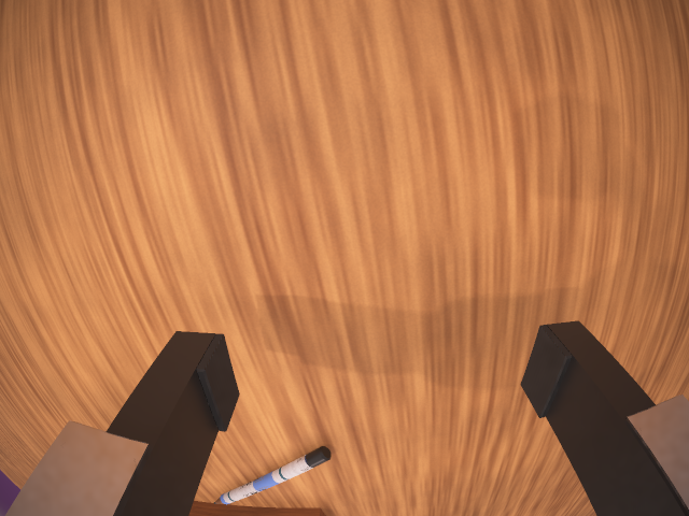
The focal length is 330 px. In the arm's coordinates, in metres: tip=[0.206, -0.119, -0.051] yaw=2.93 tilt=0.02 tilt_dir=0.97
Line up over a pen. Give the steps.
Pen: pixel (277, 475)
Going straight down, the gripper lands at: (380, 314)
Error right in the picture ≈ -0.051 m
Error up in the picture ≈ -0.102 m
Picture right, in the arm's axes = (cos(yaw), sin(yaw)) = (cos(2.93), sin(2.93)) = (-0.978, 0.210)
Picture up, in the arm's axes = (-sin(yaw), cos(yaw)) = (-0.210, -0.978)
Move = error right × picture right + error up × picture up = -0.051 × (-0.978, 0.210) + (-0.102) × (-0.210, -0.978) = (0.071, 0.089) m
Goal = tip + move = (0.206, -0.119) + (0.071, 0.089) = (0.277, -0.030) m
Length of the move = √(0.071² + 0.089²) = 0.114 m
Lined up before the move (within 0.02 m)? 0.114 ≥ 0.02, so no
